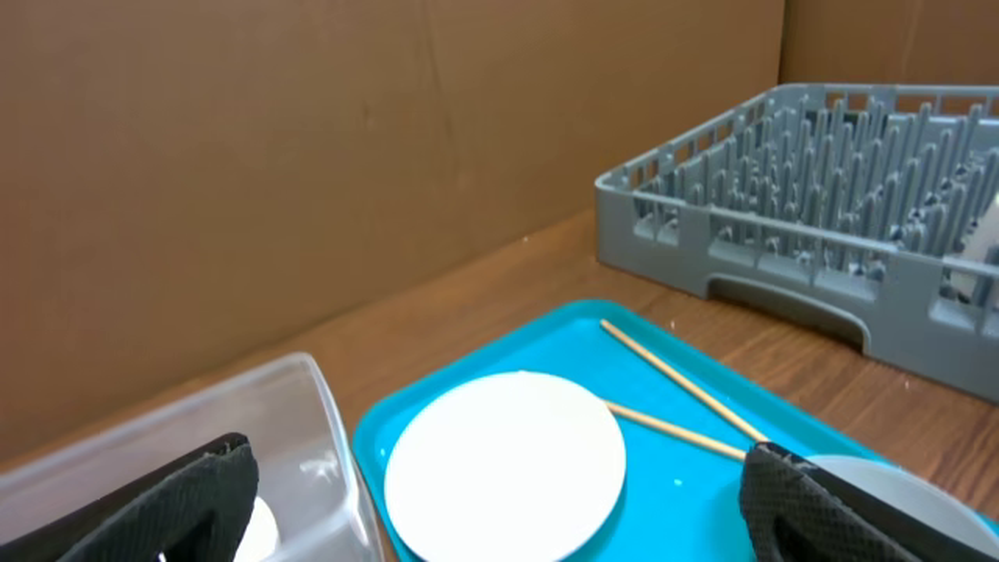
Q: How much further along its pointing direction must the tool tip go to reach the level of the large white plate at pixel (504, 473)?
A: 22.2 cm
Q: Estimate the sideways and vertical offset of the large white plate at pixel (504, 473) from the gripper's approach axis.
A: 0.4 cm right, 23.8 cm down
